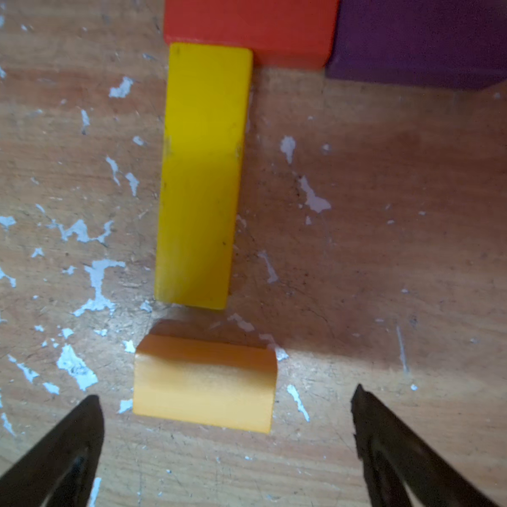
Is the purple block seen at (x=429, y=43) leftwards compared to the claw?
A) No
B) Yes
A) No
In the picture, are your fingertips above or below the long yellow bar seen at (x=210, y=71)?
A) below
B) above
A) below
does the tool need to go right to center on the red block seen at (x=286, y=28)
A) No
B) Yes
B) Yes
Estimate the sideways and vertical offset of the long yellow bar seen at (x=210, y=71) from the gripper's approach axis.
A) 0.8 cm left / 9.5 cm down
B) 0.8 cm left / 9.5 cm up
B) 0.8 cm left / 9.5 cm up
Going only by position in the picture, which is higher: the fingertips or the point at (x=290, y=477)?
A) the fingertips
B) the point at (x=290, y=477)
A) the fingertips
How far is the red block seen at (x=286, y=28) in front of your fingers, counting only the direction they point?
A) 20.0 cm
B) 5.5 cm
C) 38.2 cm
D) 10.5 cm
B) 5.5 cm
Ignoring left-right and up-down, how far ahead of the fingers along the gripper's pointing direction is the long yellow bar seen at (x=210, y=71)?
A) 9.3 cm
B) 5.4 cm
B) 5.4 cm
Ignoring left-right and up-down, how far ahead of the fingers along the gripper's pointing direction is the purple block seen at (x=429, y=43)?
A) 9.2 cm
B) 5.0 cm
B) 5.0 cm
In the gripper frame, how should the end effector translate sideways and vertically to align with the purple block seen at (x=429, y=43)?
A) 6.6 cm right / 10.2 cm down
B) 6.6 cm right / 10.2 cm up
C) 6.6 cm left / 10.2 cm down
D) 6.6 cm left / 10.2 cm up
B) 6.6 cm right / 10.2 cm up
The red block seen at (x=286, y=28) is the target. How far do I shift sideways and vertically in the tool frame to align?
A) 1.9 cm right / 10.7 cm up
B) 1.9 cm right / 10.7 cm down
A) 1.9 cm right / 10.7 cm up
